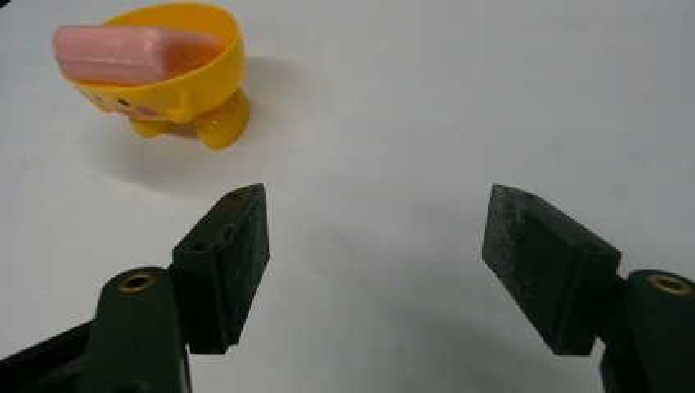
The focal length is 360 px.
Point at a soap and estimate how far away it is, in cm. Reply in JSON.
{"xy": [109, 54], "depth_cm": 17.4}
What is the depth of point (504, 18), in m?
0.223
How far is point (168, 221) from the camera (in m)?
0.197
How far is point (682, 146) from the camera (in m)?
0.152
